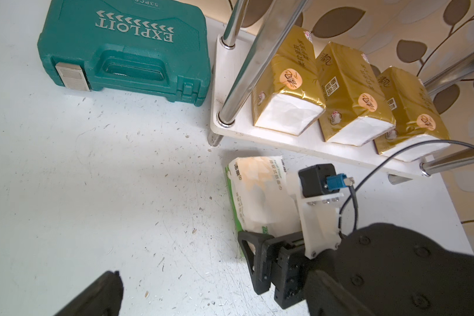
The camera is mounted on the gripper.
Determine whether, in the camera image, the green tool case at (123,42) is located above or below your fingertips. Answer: above
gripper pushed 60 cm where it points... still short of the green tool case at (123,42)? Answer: no
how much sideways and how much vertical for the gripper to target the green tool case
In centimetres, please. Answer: left by 14.0 cm / up by 11.7 cm
